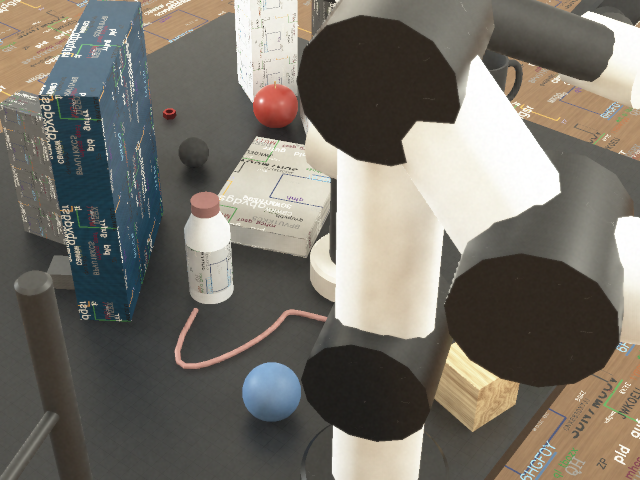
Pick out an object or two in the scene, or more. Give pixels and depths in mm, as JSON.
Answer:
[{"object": "book", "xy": [275, 198], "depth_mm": 1221}]

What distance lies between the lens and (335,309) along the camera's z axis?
770 millimetres

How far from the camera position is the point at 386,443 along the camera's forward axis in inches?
32.14

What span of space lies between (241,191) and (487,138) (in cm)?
66.6

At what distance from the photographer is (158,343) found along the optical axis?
3.488 ft

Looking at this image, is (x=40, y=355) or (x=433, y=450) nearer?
(x=40, y=355)

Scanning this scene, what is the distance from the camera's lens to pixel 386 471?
2.752ft

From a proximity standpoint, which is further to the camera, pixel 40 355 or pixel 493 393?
pixel 493 393

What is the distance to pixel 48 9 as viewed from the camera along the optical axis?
10.206ft

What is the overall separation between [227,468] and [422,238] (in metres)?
0.359

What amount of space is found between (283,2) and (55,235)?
44.8cm

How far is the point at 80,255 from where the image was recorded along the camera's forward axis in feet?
3.389

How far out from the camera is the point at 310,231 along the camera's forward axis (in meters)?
1.173

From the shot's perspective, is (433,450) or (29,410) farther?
(29,410)

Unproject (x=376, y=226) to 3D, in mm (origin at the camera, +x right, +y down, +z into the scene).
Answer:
(38, -9, 681)

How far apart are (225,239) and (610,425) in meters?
1.030

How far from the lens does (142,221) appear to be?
44.26 inches

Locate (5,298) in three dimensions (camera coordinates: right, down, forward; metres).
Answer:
(-0.348, 0.065, 1.116)
